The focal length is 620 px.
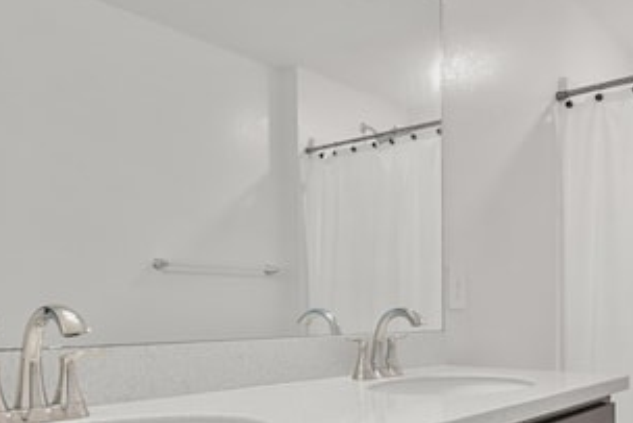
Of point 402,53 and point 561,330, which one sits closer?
point 402,53

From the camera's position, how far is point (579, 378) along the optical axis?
4.40ft

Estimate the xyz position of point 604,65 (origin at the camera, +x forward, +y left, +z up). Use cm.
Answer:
(264, -127, 65)

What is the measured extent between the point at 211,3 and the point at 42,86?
15.8 inches

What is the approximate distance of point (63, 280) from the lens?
3.66ft

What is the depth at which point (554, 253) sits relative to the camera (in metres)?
2.22

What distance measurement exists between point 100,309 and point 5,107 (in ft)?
1.13

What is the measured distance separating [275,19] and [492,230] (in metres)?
0.94

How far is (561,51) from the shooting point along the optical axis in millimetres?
2362

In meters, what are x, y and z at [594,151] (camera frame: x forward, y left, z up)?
(2.17, -1.02, 0.23)

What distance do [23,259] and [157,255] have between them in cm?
22

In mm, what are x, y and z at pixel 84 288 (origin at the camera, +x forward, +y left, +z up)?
(1136, 380, -138)

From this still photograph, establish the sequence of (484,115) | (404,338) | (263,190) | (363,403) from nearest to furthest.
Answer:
(363,403) < (263,190) < (404,338) < (484,115)

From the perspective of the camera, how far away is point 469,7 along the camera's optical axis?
1979 mm

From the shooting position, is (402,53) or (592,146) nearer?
(402,53)

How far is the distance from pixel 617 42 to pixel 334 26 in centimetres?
177

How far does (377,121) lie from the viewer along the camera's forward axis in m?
1.71

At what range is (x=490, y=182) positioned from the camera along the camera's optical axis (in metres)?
1.99

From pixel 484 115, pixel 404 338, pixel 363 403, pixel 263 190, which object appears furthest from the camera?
pixel 484 115

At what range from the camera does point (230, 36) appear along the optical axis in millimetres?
1409

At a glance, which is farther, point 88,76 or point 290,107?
point 290,107

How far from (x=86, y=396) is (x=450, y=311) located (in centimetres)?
105

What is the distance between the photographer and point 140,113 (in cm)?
126
